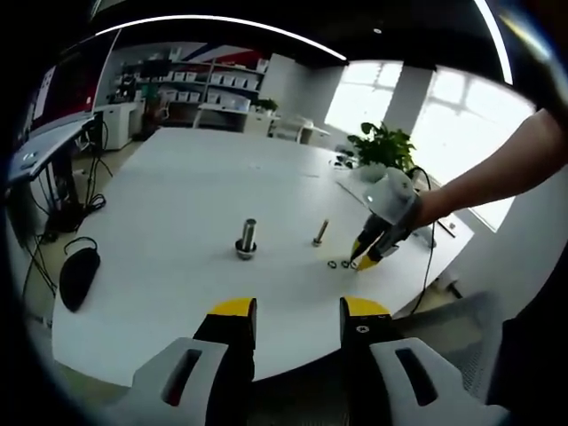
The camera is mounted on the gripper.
Between pixel <435, 220> and pixel <345, 175>, the nearer to the camera turns out to be pixel <435, 220>.
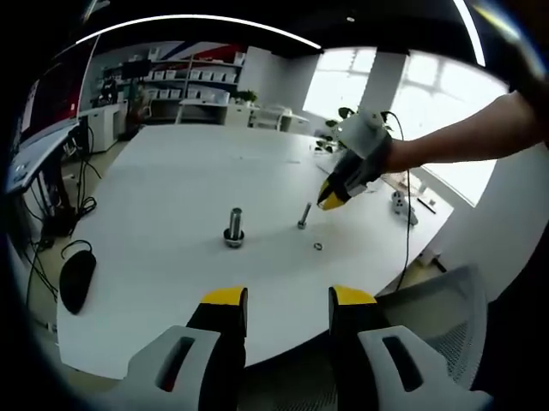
Between pixel <244, 97> and pixel <268, 66>, the nearer to the camera turns out to be pixel <244, 97>.
